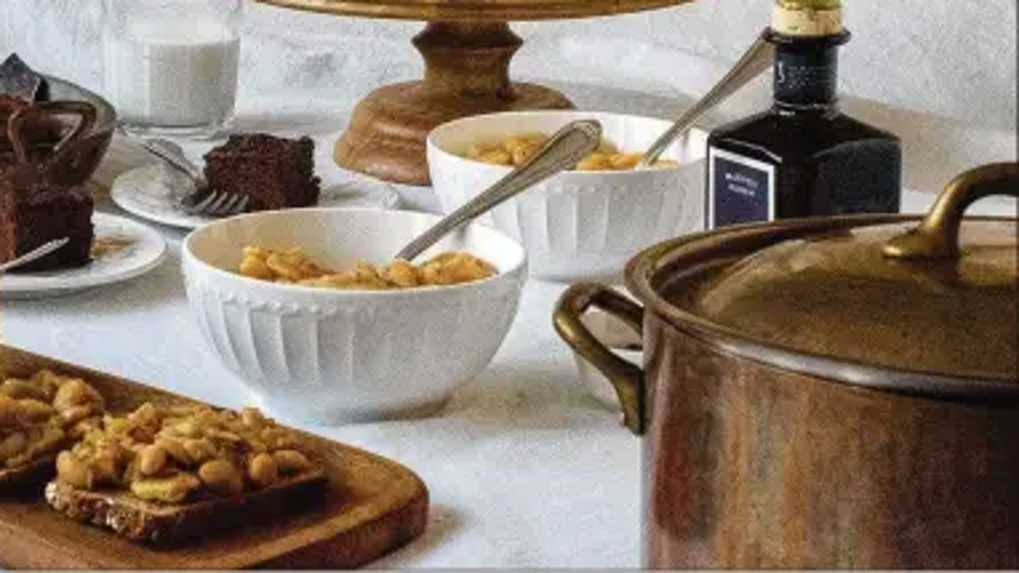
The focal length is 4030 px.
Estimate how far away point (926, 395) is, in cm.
159.2
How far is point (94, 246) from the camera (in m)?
2.219
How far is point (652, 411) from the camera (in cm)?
168.8
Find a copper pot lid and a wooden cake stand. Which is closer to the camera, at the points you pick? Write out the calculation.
Copper pot lid: pixel (860, 291), depth: about 163.8 cm
Wooden cake stand: pixel (460, 41), depth: about 249.8 cm
Depths: 163.8 < 249.8
Answer: copper pot lid
